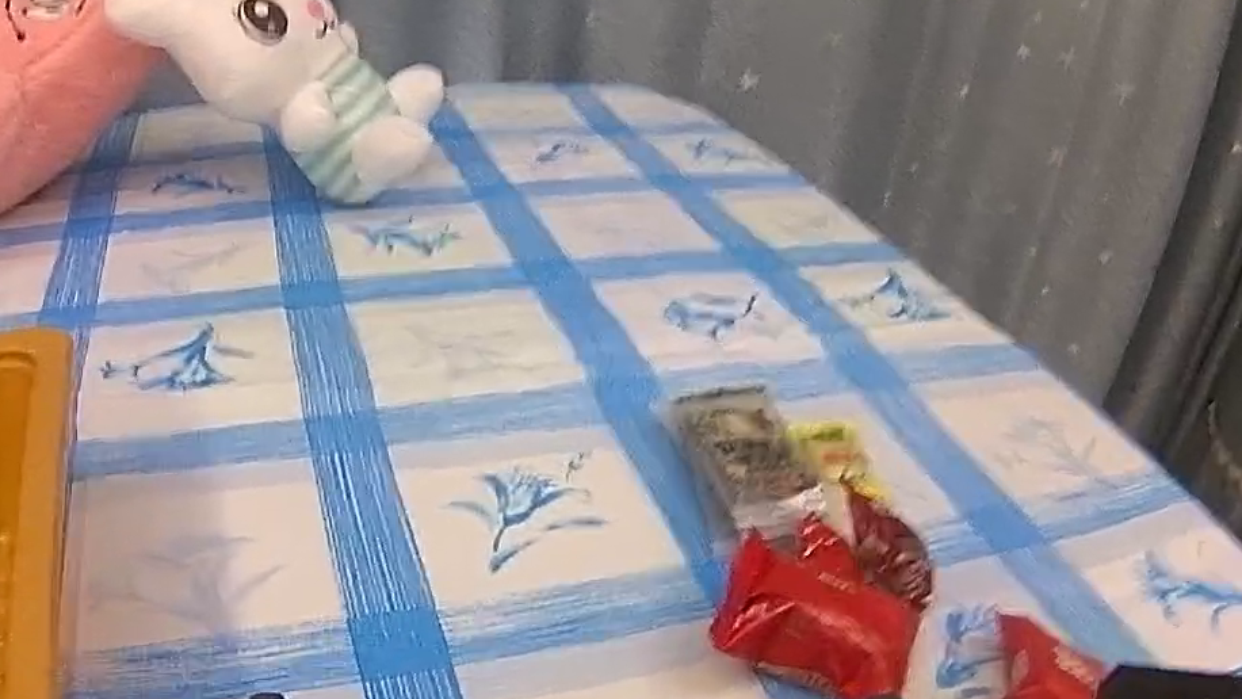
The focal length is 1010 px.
Moving the white rabbit plush at pixel column 262, row 42 the least distance sideways to touch a side border, which border, right or left, would it touch? Left.
If this photo were flipped left-to-right, on which side would the pink plush at pixel column 6, row 79 appear, right or left? Right.
Which object has less sideways clearance from the picture's right border, the white rabbit plush at pixel column 262, row 42 or the dark red packet at pixel column 833, row 636? The dark red packet.
Starting at the camera, which would the arm touch after the shorter straight move, the dark red packet at pixel column 833, row 636 or the pink plush at pixel column 6, row 79? The dark red packet.
Which direction, left or right from the camera's perspective, does the dark red packet at pixel column 833, row 636 travel if someone pushes it directly toward the pink plush at pixel column 6, row 79? Left.
